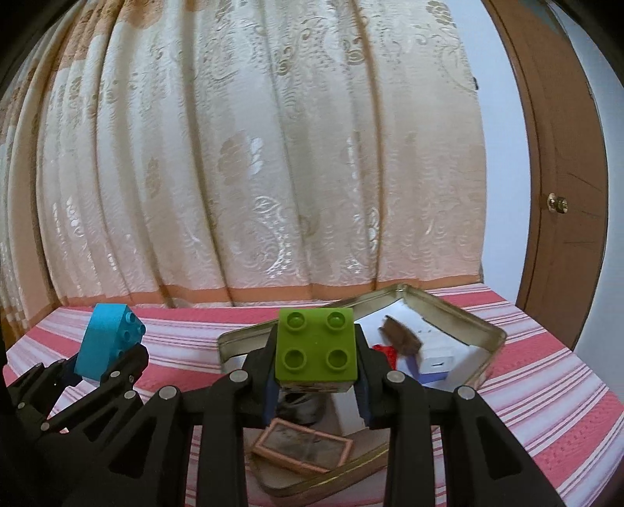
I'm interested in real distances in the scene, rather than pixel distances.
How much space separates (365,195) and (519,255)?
518 millimetres

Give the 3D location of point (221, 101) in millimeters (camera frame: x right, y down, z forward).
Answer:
(-152, -274, 301)

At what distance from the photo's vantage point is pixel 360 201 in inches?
14.47

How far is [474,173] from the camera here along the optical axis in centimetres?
34.5

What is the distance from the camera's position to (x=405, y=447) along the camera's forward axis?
45 millimetres

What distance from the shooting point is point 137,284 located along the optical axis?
401 mm

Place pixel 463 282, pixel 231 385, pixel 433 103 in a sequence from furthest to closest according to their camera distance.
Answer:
pixel 463 282, pixel 433 103, pixel 231 385

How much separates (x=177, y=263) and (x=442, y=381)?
46.4cm

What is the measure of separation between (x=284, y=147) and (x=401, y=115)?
0.192 m

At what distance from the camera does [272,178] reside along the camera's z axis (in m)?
0.351

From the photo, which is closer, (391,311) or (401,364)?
(401,364)

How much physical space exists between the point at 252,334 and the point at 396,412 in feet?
0.776

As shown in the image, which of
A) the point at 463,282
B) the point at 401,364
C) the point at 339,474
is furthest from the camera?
the point at 463,282

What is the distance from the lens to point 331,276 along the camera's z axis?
42.9 centimetres

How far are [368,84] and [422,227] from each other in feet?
0.888

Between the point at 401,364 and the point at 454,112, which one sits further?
the point at 454,112

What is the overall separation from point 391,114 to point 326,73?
12.3 centimetres

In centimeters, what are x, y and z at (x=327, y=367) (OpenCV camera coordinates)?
(0.5, 3.7, 8.3)

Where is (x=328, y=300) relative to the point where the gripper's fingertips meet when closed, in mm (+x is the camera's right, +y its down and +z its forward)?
(25, 23, 313)

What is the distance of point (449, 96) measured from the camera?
287mm

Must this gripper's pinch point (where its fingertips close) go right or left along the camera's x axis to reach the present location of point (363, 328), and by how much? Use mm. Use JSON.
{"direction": "right", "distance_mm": 69}

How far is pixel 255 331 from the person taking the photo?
27.5 cm

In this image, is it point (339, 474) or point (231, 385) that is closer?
point (231, 385)

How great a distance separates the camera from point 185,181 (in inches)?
13.33

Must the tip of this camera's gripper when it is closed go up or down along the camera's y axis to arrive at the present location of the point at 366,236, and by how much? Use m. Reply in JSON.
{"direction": "up", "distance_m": 0.090}

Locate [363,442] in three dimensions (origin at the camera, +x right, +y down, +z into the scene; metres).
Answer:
(0.040, 0.144, 0.157)

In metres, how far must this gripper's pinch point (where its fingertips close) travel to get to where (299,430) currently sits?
0.100
